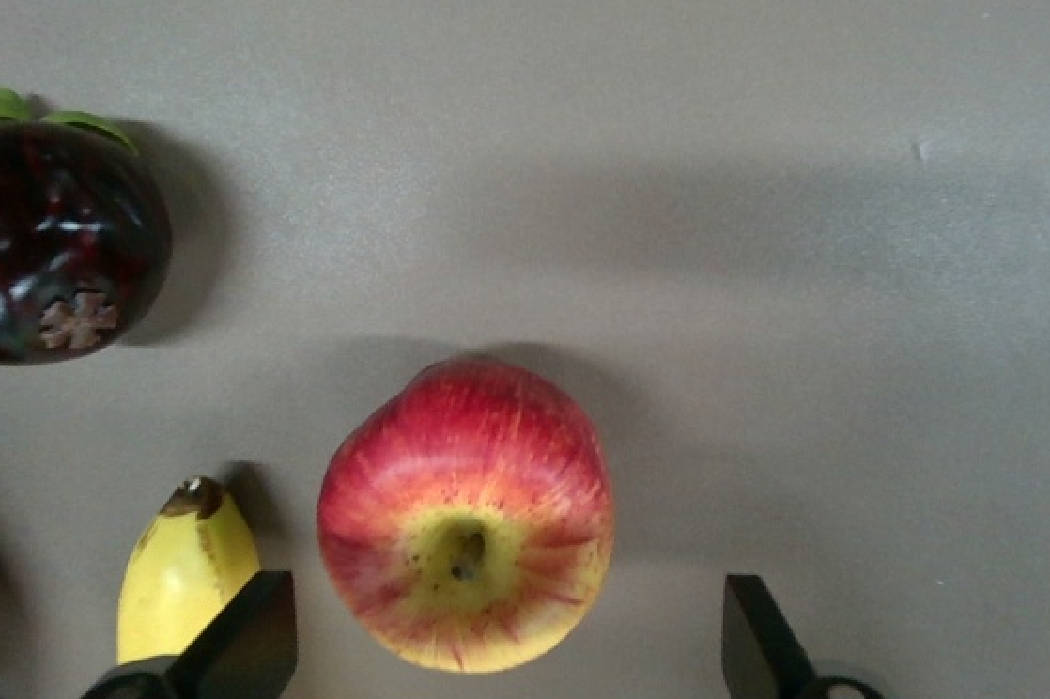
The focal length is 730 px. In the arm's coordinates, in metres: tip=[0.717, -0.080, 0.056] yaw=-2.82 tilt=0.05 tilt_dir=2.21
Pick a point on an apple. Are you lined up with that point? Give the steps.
Apple: pixel (464, 538)
Going straight down, the gripper lands at: (508, 613)
Offset right in the picture ≈ -0.010 m
Offset up in the picture ≈ 0.018 m
Picture right, in the arm's axes = (cos(yaw), sin(yaw)) = (cos(-2.82), sin(-2.82)) = (-0.949, -0.316)
Picture up, in the arm's axes = (-sin(yaw), cos(yaw)) = (0.316, -0.949)
Move = offset right × picture right + offset up × picture up = -0.010 × (-0.949, -0.316) + 0.018 × (0.316, -0.949) = (0.015, -0.014) m
New position = tip + move = (0.717, -0.080) + (0.015, -0.014) = (0.732, -0.094) m
Distance to move = √(0.015² + (-0.014)²) = 0.021 m
Lined up (within 0.02 m)? 0.021 ≥ 0.02, so no
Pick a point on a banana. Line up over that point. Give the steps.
Banana: pixel (188, 594)
Going straight down, the gripper lands at: (508, 613)
Offset right in the picture ≈ -0.087 m
Offset up in the picture ≈ -0.008 m (measured in the arm's xy plane; from this camera angle, the point appears above the landing spot)
Picture right, in the arm's axes = (cos(yaw), sin(yaw)) = (cos(-2.82), sin(-2.82)) = (-0.949, -0.316)
Picture up, in the arm's axes = (-sin(yaw), cos(yaw)) = (0.316, -0.949)
Move = offset right × picture right + offset up × picture up = -0.087 × (-0.949, -0.316) + (-0.008) × (0.316, -0.949) = (0.080, 0.035) m
New position = tip + move = (0.717, -0.080) + (0.080, 0.035) = (0.797, -0.045) m
Distance to move = √(0.080² + 0.035²) = 0.087 m
Lined up already (within 0.02 m)? 0.087 ≥ 0.02, so no
